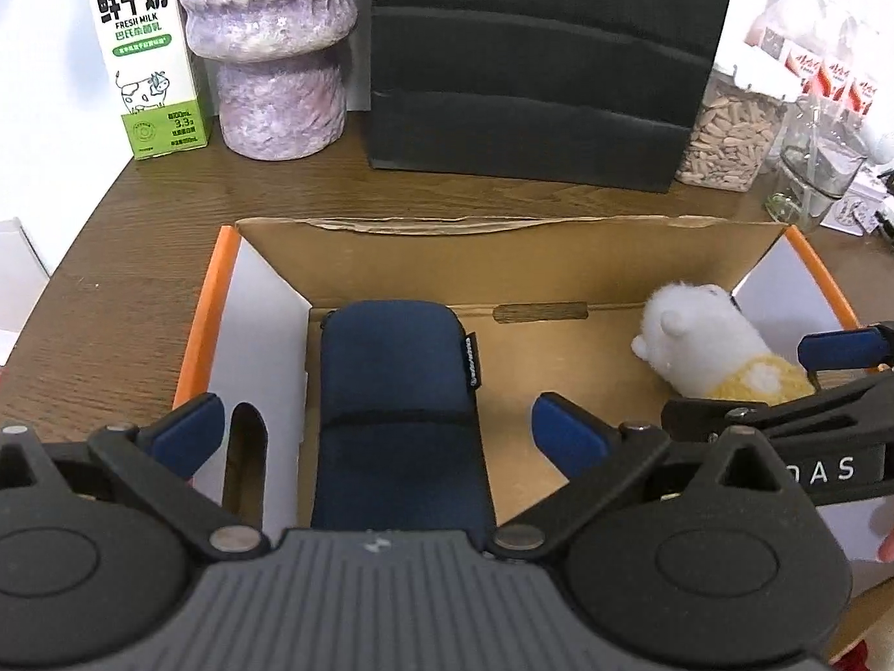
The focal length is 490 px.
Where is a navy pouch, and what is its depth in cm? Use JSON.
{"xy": [397, 402], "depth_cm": 20.0}
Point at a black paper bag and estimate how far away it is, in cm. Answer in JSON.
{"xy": [546, 25], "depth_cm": 28.4}
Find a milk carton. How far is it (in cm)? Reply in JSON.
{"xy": [143, 32], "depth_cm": 31.5}
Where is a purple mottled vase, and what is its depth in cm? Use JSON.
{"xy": [267, 6], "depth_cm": 27.8}
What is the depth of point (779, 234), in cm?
22.9
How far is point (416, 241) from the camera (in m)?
0.231
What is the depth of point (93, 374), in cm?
24.6
